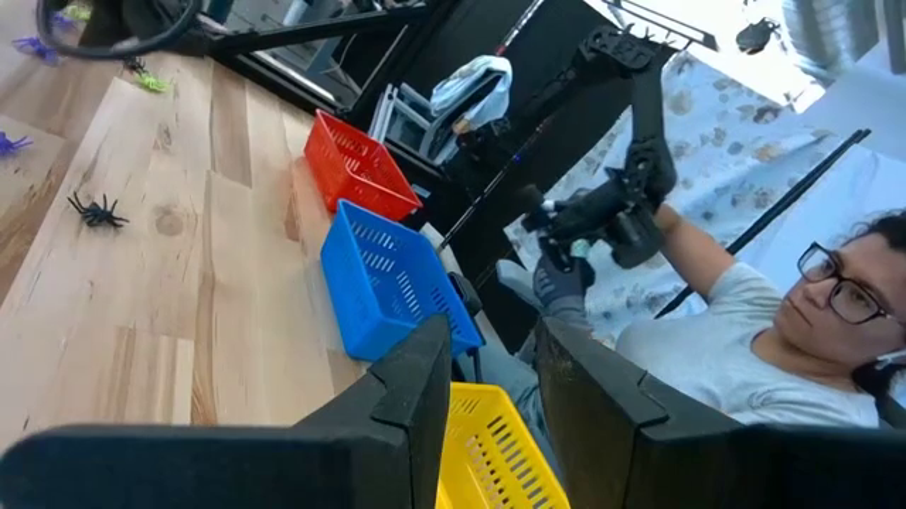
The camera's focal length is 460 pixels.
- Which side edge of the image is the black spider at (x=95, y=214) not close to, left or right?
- right
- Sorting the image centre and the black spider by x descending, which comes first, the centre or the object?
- the centre
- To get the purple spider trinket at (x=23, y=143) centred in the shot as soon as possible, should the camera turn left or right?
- left
